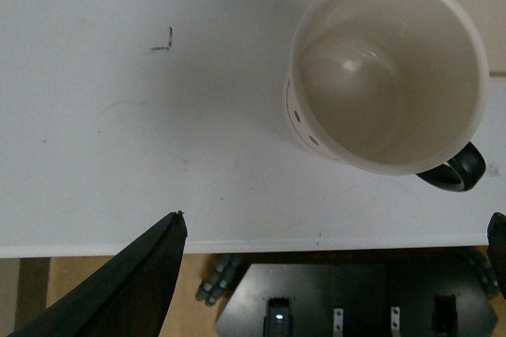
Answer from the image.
Question: Am I to the right of the mug, meaning I should slide left?
Answer: no

Question: How far forward must the end effector still travel before its fingertips draw even with the mug? Use a full sentence.
Answer: Along the tool axis, the mug sits beyond the tool tip by 16.2 cm.

